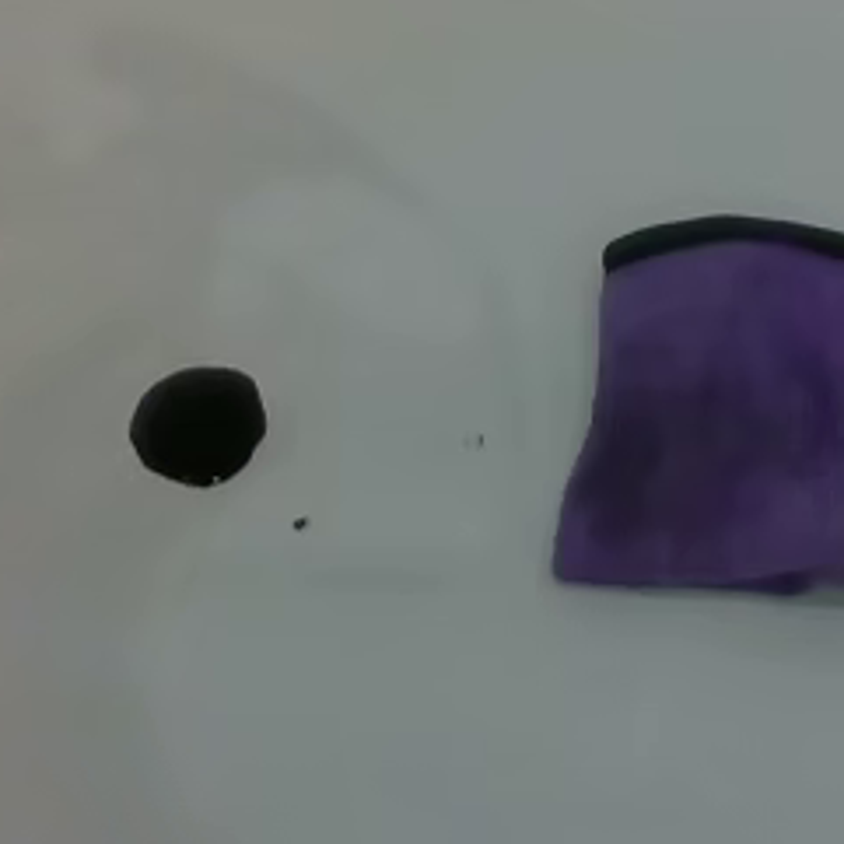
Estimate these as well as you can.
Between the stain at pixel (x=197, y=425) and the rag at pixel (x=747, y=464), what's the distance in centimeters? Round it. Don't use digits.
Sixteen centimetres.
will need to grip the stain, how wide is it
Use centimeters. Round it. Don't use digits.
Four centimetres.
